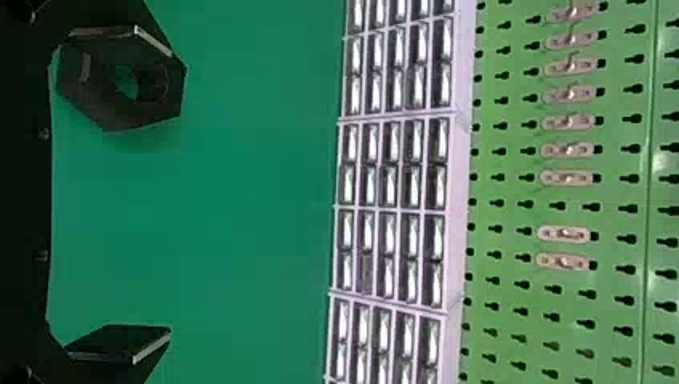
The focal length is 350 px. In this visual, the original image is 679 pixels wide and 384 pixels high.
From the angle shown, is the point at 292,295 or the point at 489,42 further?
the point at 489,42

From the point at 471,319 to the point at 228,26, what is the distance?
655 mm

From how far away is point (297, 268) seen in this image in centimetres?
58.5

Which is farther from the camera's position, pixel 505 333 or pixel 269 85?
pixel 505 333

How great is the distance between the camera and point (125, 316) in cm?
34.6

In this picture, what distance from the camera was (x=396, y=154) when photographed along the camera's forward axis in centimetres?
60.6

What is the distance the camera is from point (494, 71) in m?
0.675

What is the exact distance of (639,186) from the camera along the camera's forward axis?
55.5cm

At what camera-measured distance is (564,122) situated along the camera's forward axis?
2.003 feet

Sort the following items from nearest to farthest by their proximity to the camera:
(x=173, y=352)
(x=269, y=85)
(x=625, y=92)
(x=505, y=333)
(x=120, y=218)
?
(x=120, y=218)
(x=173, y=352)
(x=269, y=85)
(x=625, y=92)
(x=505, y=333)

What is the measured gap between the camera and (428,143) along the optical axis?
57.8cm

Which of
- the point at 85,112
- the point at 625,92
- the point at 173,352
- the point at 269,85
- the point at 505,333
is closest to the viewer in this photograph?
the point at 85,112

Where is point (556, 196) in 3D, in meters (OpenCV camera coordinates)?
(0.384, 0.001, 0.613)

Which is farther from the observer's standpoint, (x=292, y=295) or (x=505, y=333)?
(x=505, y=333)

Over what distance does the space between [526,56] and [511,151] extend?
18.0cm

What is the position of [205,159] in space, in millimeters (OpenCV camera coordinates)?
(-165, -44, 420)

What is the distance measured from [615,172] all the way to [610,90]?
0.457 ft

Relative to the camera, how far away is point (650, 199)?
547 mm

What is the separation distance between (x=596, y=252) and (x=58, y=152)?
744 mm

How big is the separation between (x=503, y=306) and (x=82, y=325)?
64.6 centimetres

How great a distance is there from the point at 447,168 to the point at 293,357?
40.9cm

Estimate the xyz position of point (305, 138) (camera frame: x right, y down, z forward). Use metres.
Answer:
(-0.062, -0.097, 0.590)

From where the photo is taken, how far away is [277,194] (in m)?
0.536
